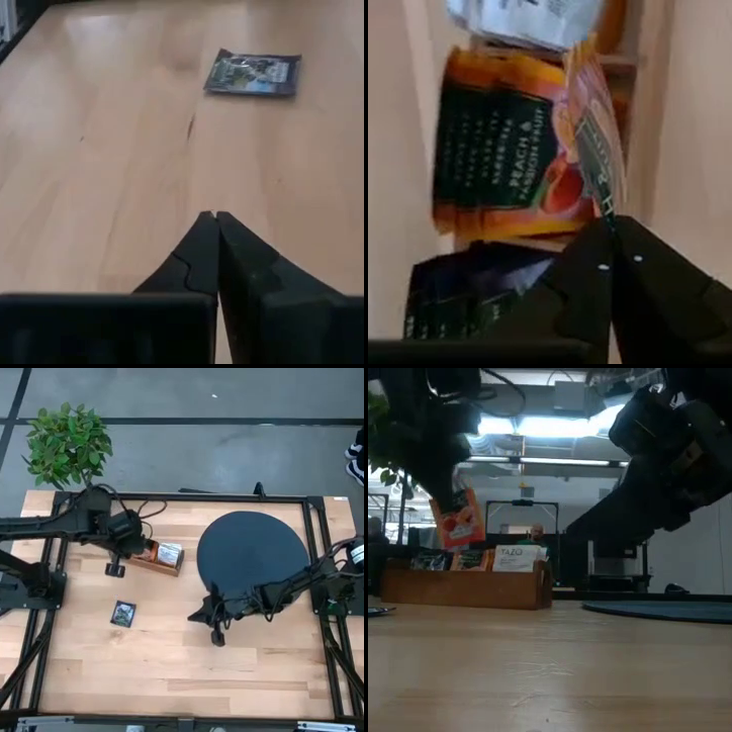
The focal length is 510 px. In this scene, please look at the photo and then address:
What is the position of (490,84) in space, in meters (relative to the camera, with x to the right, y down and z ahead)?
(-0.021, -0.034, 0.175)

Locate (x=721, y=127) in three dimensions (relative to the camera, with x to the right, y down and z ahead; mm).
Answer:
(79, -25, 227)

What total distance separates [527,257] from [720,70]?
12.0 centimetres

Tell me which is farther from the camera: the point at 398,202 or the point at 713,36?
the point at 398,202

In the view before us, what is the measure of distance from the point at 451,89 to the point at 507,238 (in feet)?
0.193

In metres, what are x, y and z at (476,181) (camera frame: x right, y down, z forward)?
(-0.026, 0.000, 0.179)

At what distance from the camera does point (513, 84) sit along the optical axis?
17.6 centimetres

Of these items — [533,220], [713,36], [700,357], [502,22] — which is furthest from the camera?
[713,36]

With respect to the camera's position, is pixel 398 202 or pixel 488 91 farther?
pixel 398 202

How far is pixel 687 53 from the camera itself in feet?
0.750

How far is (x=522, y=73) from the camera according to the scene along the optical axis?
0.579ft

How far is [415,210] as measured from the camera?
0.901ft

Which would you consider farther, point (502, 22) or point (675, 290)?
point (502, 22)

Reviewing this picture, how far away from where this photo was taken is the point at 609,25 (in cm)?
21.4

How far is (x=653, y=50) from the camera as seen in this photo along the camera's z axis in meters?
0.187

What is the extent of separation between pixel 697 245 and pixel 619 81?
0.087 metres

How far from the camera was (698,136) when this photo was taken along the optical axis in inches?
9.05

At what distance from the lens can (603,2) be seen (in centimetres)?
20.5

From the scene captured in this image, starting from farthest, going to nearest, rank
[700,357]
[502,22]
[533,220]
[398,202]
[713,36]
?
[398,202] > [713,36] > [533,220] > [502,22] > [700,357]

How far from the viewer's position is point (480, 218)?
18.2 cm

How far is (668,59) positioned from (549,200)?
9.0cm
